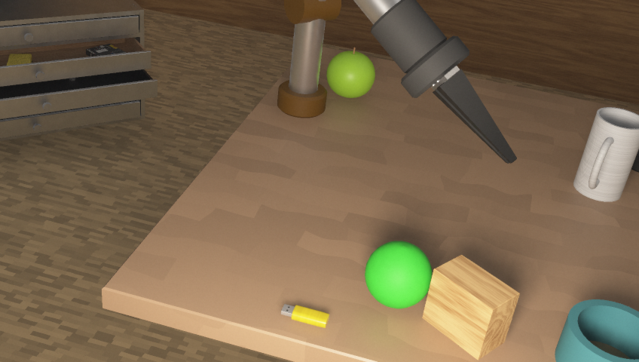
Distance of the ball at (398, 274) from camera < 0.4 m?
No.
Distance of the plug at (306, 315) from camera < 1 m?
Yes.
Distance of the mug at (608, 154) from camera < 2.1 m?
Yes.
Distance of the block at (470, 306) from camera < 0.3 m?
No.
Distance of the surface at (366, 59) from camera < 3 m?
Yes.
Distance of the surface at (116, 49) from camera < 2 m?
No.
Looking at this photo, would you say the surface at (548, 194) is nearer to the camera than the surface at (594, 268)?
No.
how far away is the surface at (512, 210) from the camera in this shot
0.999 m.
